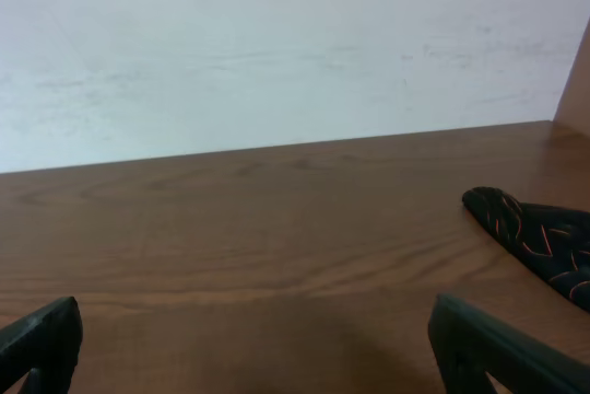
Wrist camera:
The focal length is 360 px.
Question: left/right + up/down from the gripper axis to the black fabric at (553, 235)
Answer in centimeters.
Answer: right: 29.3 / down: 10.7

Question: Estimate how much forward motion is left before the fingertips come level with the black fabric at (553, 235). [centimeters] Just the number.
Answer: 22.6

